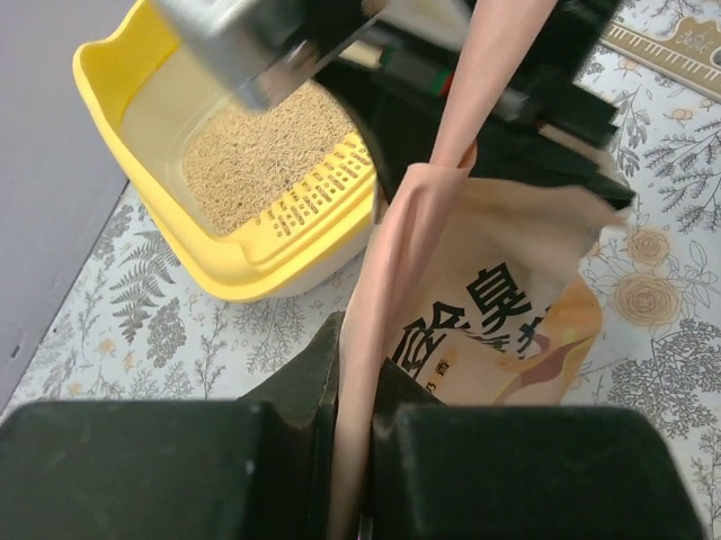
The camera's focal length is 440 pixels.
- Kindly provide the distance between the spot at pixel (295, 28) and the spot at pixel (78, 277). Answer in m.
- About 0.581 metres, straight-line.
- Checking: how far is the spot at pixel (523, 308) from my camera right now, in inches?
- That's 6.7 inches.
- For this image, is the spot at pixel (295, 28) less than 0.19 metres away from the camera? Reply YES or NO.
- YES
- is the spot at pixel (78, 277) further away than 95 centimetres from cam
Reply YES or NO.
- NO
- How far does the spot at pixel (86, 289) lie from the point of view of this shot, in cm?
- Depth: 54.4 centimetres.
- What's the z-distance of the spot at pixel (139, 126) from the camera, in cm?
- 50.4 centimetres, roughly.
